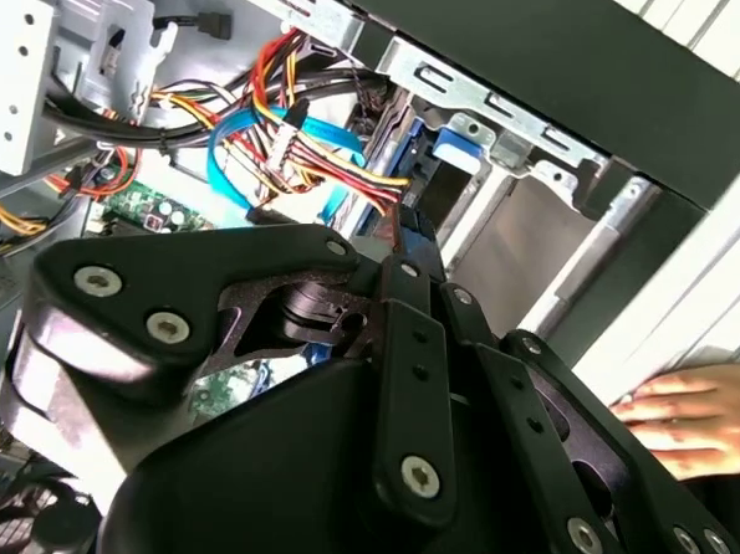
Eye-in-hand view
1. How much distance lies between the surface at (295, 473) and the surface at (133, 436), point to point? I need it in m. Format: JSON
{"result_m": 0.023}
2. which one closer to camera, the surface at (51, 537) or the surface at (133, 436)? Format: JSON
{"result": "surface at (133, 436)"}
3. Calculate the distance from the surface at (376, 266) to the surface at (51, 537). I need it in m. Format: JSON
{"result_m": 0.342}
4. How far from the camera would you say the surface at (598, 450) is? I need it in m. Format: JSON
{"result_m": 0.101}
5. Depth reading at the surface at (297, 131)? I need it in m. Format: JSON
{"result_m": 0.161}
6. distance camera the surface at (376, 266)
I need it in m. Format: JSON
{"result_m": 0.127}
